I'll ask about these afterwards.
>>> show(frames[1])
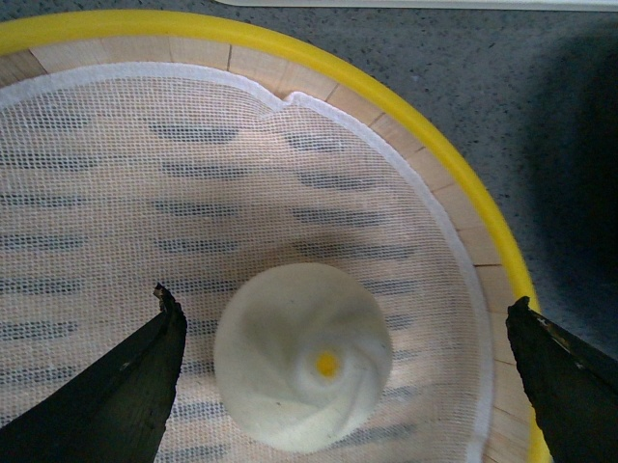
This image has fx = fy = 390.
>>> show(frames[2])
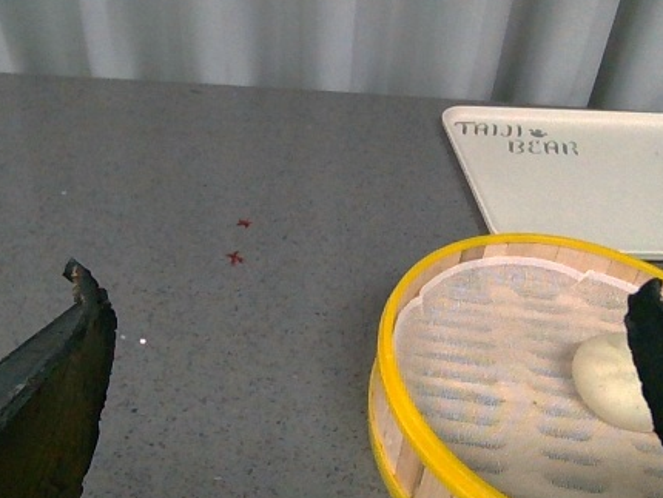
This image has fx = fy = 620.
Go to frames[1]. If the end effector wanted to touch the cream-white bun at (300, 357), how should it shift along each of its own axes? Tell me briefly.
Should be 0.011 m left, 0.006 m down and 0.008 m back.
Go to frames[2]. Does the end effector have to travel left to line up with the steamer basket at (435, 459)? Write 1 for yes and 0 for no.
0
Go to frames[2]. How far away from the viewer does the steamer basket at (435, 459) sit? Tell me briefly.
Roughly 0.276 m from the viewpoint.
